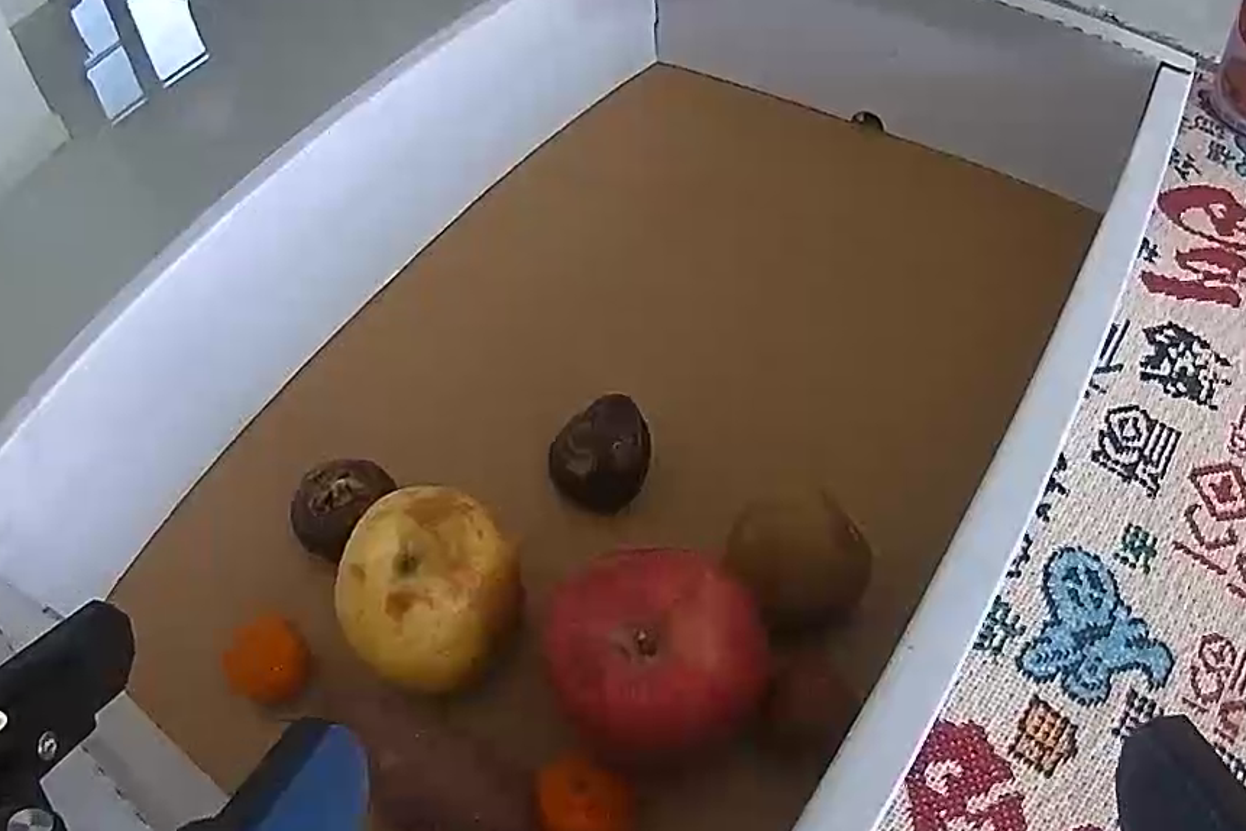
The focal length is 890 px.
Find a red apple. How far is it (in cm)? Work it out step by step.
Pixel: (653, 643)
Opposite edges: (554, 690), (760, 615)
Size in the image = sqrt((760 - 554)^2 + (690 - 615)^2) = 219 px
Actual size ≈ 6.2 cm
Distance from the camera = focal length * actual size / size in the image = 890 * 6.2 / 219 = 25.2 cm
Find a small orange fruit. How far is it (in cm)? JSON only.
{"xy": [268, 662], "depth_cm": 27.6}
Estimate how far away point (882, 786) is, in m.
0.183
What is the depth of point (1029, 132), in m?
0.414
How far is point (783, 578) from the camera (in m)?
0.276
